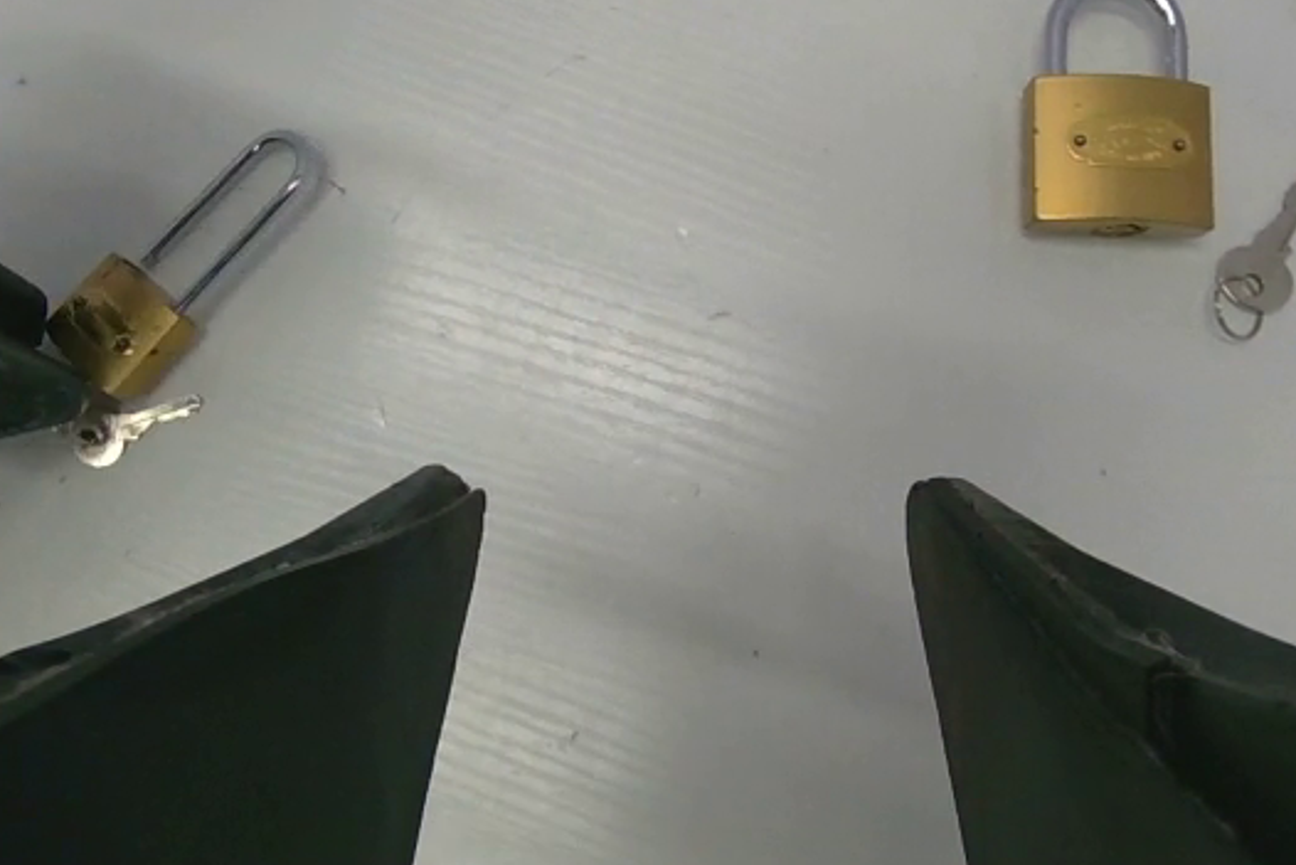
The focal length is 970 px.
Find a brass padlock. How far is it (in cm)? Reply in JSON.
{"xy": [1119, 163], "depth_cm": 24.7}
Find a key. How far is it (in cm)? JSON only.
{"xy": [102, 434], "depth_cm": 24.6}
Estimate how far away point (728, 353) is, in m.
0.254
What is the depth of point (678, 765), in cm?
24.0
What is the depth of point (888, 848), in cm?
24.0
